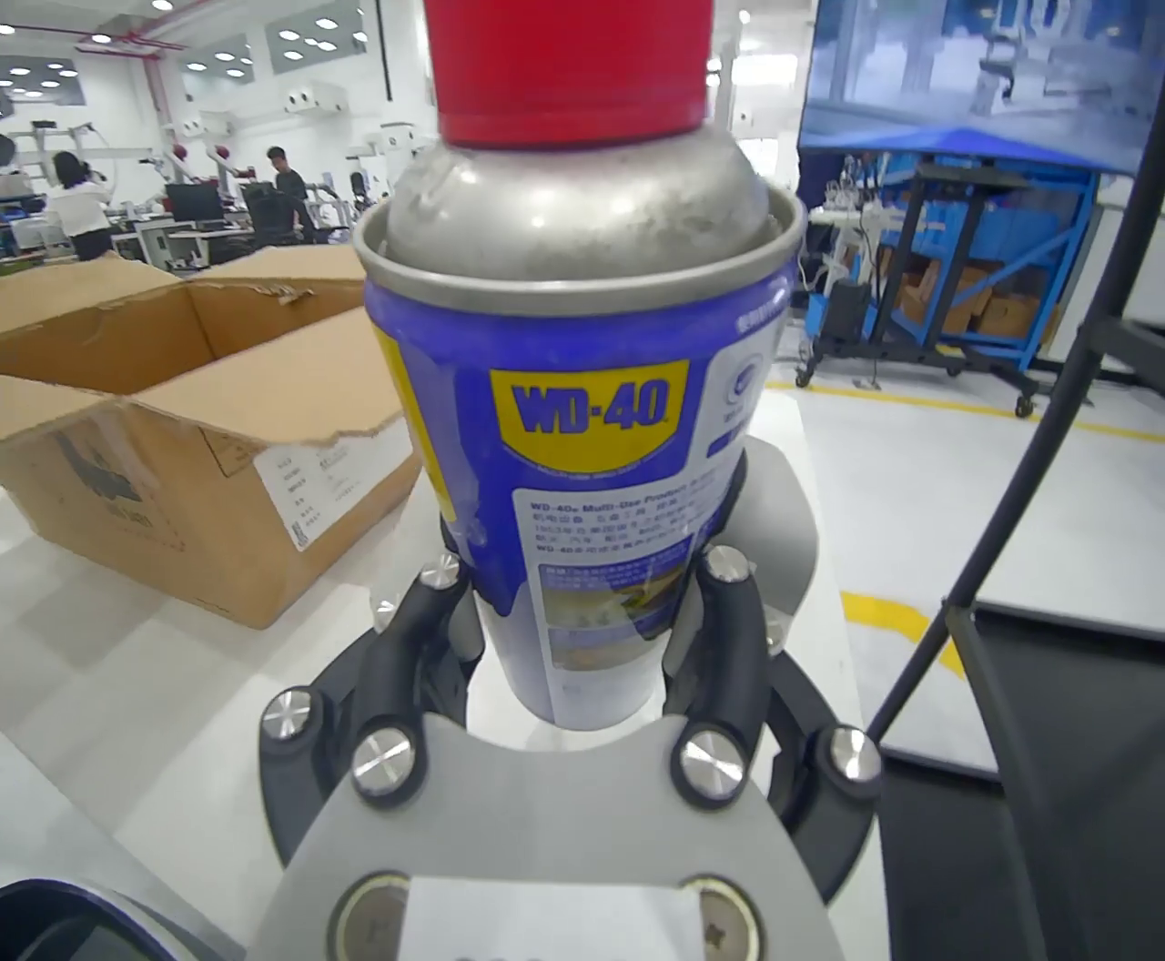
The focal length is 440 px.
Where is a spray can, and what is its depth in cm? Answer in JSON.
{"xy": [583, 383], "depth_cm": 5.2}
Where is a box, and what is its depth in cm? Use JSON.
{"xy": [182, 408], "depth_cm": 17.5}
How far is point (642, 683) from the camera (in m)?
0.117
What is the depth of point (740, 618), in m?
0.075
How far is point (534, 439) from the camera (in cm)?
5.9
